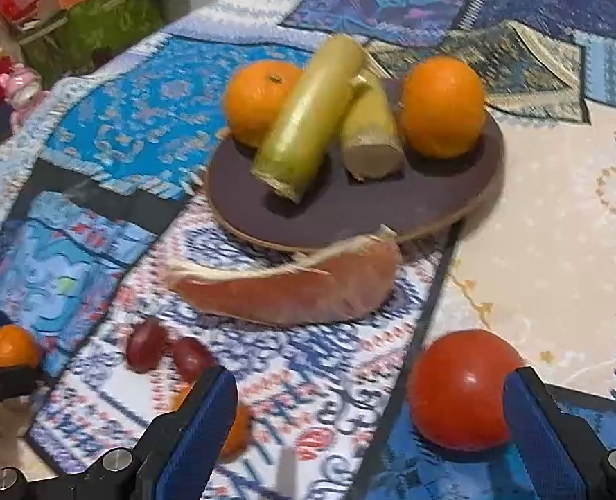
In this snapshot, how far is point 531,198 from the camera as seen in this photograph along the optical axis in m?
0.231

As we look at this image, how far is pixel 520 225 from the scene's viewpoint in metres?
0.220

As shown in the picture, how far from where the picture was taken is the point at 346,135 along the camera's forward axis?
0.249m

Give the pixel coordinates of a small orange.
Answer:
[235, 432]

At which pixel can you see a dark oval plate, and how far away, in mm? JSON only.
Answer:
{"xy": [415, 207], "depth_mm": 236}

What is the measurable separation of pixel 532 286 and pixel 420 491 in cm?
11.6

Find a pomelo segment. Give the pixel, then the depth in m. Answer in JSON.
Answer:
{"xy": [297, 287], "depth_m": 0.186}

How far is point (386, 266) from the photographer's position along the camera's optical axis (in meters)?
0.184

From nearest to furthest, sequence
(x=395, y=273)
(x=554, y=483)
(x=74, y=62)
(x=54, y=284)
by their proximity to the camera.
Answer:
(x=554, y=483), (x=395, y=273), (x=54, y=284), (x=74, y=62)

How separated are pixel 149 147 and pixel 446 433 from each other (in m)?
0.317

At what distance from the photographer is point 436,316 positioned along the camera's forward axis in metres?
0.194

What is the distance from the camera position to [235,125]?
281 millimetres

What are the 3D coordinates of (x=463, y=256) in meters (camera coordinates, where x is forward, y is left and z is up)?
(0.213, -0.081, -0.003)

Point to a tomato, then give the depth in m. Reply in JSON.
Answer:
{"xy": [463, 390], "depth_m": 0.136}

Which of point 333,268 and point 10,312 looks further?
point 10,312

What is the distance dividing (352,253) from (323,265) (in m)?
0.013

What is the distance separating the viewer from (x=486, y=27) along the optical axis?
407mm

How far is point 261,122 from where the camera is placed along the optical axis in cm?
27.1

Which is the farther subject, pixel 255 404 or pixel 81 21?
pixel 81 21

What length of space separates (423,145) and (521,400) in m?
0.180

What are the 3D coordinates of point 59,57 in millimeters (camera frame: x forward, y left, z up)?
(1254, 925, 692)
